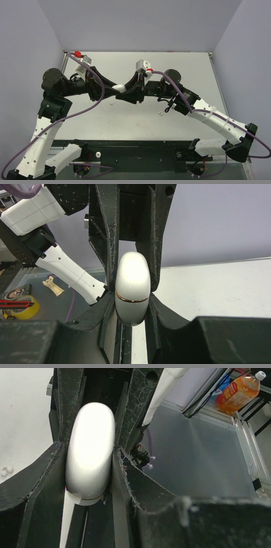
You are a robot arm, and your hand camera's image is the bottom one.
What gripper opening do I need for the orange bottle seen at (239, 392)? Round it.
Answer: 10cm.
